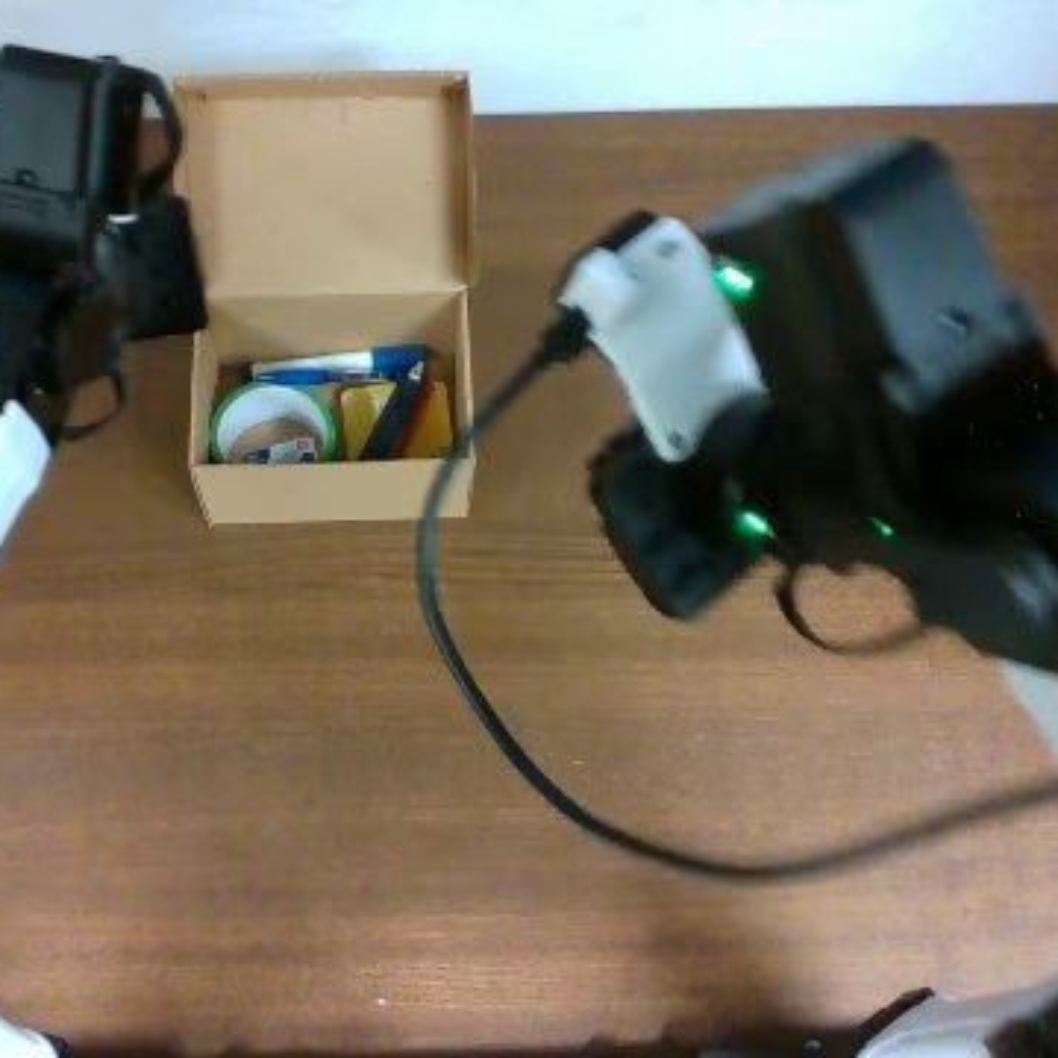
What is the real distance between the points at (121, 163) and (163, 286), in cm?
11.2
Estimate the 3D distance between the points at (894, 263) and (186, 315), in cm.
38.2
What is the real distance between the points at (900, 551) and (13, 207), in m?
0.35
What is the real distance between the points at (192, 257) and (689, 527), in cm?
29.3
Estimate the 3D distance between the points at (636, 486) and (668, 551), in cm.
2.7
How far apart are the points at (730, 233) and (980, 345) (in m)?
0.07
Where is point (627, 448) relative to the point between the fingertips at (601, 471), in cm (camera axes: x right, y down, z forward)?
-0.3, -0.5, -8.6
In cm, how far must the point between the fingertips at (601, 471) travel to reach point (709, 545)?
10.2
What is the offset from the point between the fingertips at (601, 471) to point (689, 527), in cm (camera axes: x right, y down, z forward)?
1.7, 2.4, -9.8
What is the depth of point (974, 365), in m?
0.36
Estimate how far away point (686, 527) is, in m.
0.48
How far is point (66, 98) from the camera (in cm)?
50.3
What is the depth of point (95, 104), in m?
0.52
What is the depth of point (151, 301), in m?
0.65
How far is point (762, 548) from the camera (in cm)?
45.2
